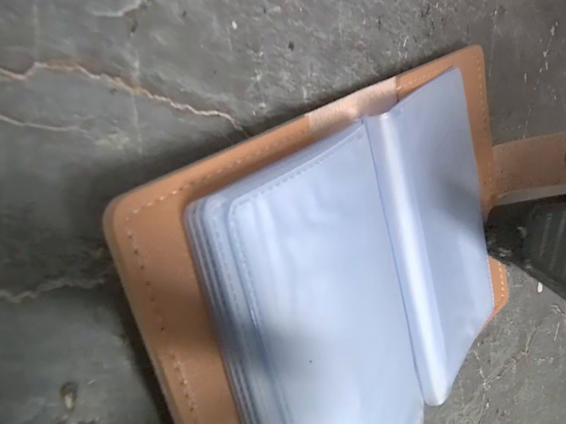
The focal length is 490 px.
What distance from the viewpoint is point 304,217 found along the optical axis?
0.110 m

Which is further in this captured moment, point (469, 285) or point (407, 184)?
point (469, 285)

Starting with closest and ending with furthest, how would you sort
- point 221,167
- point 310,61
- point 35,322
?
point 35,322, point 221,167, point 310,61

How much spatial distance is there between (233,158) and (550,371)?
26.8 centimetres

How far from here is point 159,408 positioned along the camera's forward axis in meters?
0.100

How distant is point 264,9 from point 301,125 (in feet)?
0.088

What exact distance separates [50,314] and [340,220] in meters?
0.067

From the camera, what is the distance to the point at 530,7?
0.793 ft

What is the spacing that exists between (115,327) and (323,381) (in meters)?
0.049

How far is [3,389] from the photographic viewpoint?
0.263 feet

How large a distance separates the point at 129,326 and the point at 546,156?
17.3cm

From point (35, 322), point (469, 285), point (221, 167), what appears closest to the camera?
point (35, 322)

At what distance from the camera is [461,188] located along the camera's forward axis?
0.175 metres

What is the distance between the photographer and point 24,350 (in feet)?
0.270

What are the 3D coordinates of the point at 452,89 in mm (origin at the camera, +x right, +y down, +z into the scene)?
(60, -40, 172)

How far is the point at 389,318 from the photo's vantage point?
0.139m

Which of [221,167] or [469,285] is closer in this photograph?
[221,167]

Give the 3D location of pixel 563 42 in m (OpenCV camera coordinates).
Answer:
(0.160, -0.089, 0.279)

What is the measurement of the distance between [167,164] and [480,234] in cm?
13.3

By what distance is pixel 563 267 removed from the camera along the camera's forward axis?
5.38 inches

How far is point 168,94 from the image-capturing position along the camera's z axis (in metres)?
0.102

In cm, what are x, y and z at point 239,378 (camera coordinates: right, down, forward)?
(-0.9, 3.3, 10.2)

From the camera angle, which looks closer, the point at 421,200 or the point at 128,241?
the point at 128,241
